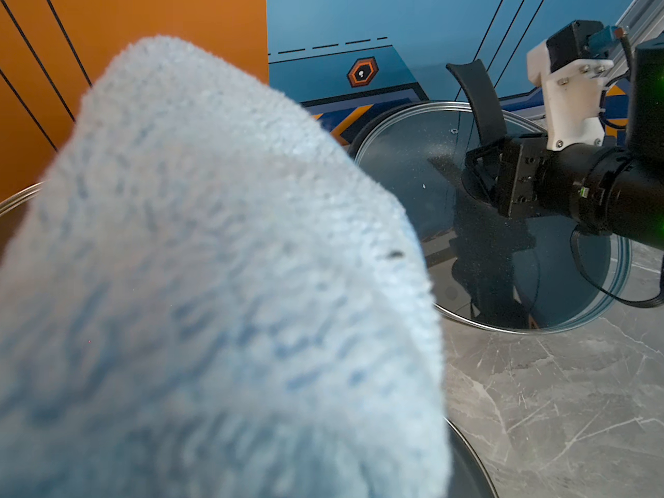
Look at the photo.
### Of point x=498, y=368 and point x=562, y=76, which has the smaller depth?
Point x=562, y=76.

### How far is point x=217, y=11 located from point x=498, y=368? Measure in cm. Round it.
Roughly 48 centimeters.

### nearer the camera? point x=295, y=55 or point x=217, y=11
Point x=217, y=11.

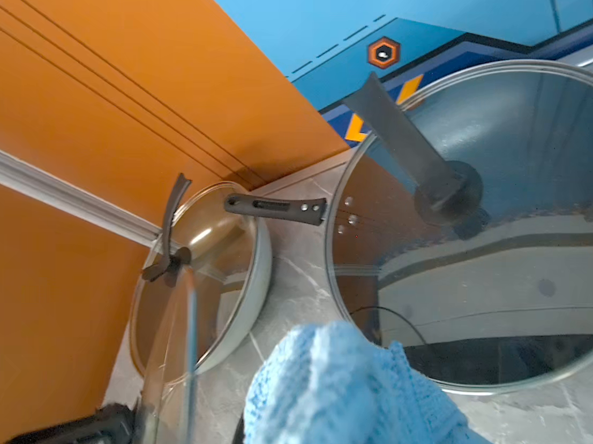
### Of point x=60, y=379 and point x=470, y=111, which has the smaller depth?
Point x=470, y=111.

### How far is point x=576, y=218 located from point x=86, y=337? Measure in cm. Round it.
Roughly 91 centimeters.

### nearer the camera? point x=252, y=242 or point x=482, y=78
Point x=482, y=78.

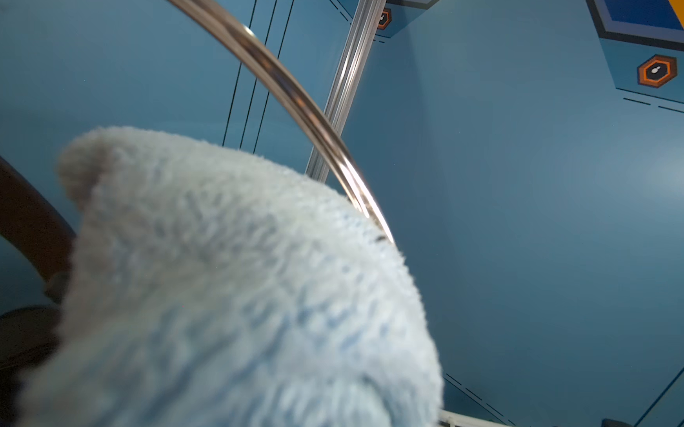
### Of point x=593, y=76 and point x=420, y=40, which has the smaller depth?
Point x=593, y=76.

### How far is point x=630, y=208 located from point x=593, y=76? Measure in cm. Round it.
Roughly 22 centimeters.

### nearer the camera? point x=241, y=116 or point x=48, y=160
Point x=48, y=160.

